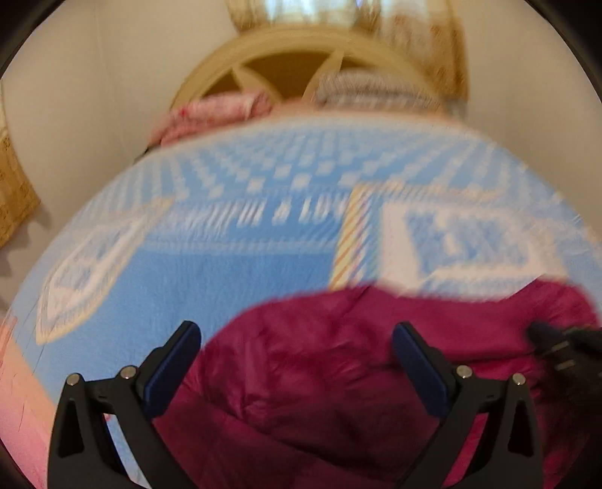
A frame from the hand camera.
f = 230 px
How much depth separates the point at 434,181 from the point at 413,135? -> By about 207 mm.
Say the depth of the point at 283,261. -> 233 mm, roughly.
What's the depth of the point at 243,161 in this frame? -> Around 471 mm.
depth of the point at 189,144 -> About 747 mm.
